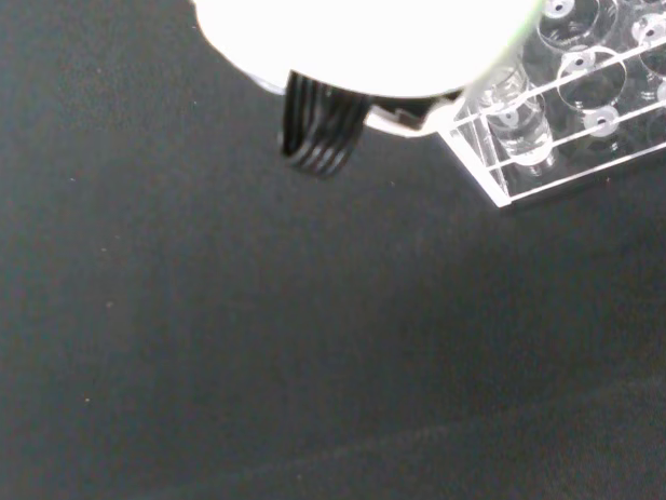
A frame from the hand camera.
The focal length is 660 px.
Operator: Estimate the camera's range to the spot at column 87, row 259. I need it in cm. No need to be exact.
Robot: ~33 cm.
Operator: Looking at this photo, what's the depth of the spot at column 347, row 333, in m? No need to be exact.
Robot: ~0.26 m.
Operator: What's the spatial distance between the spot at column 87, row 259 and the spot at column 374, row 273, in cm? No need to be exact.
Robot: ~15 cm.
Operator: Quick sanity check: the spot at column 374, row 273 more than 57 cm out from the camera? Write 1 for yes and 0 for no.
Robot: 0
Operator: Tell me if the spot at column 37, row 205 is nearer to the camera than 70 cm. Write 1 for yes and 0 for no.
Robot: 1
